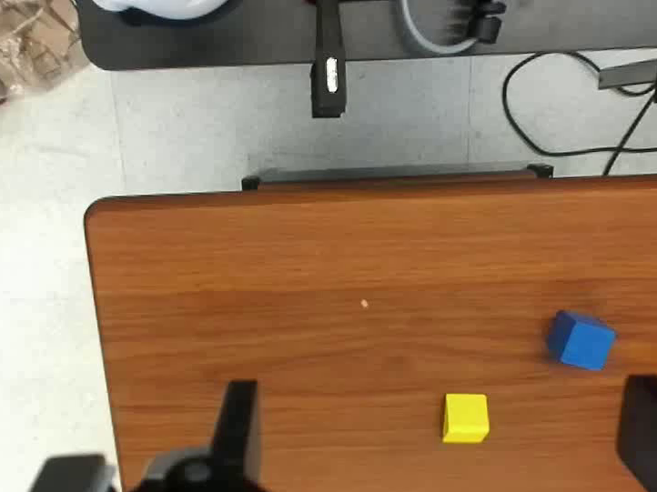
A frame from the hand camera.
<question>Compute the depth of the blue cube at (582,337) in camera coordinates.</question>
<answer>The camera is 45.6 cm from the blue cube at (582,337).</answer>
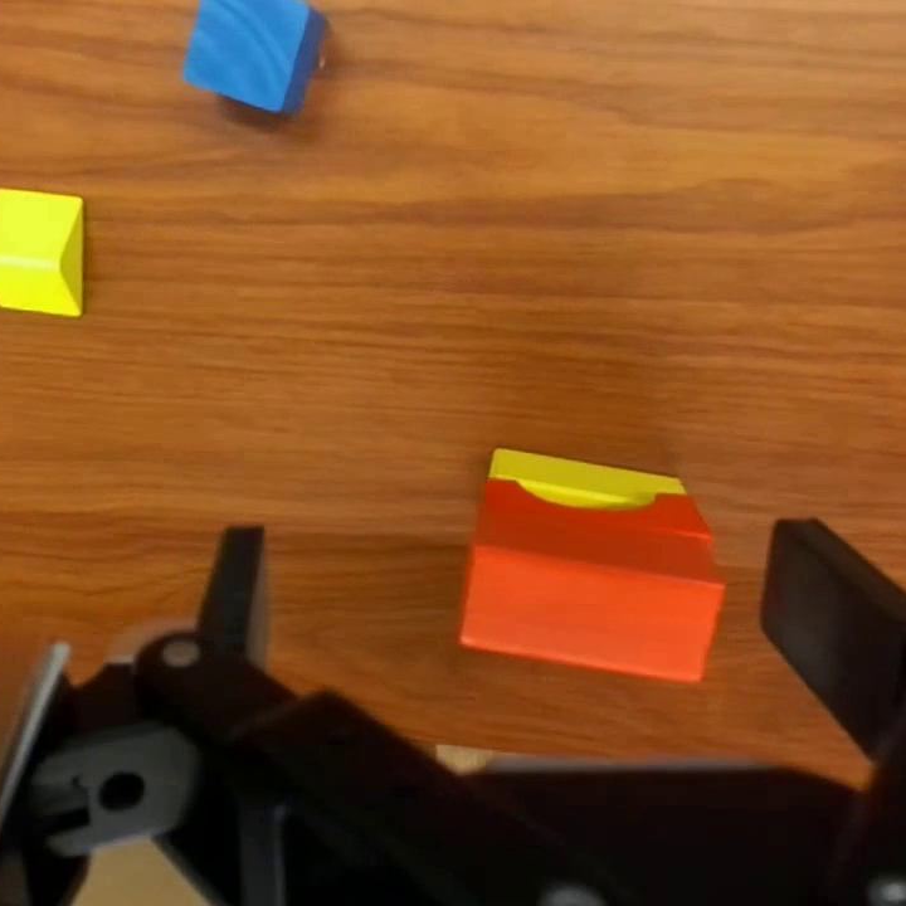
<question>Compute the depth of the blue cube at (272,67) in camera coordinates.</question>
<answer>The camera is 25.9 cm from the blue cube at (272,67).</answer>
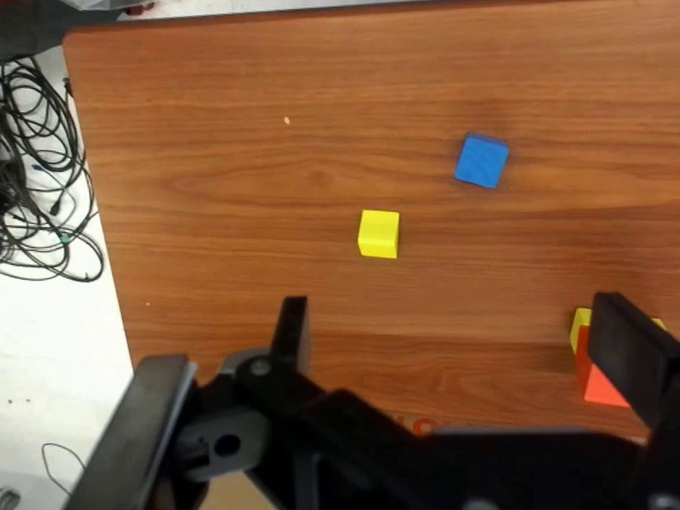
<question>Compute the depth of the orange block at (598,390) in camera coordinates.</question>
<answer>The camera is 34.6 cm from the orange block at (598,390).</answer>
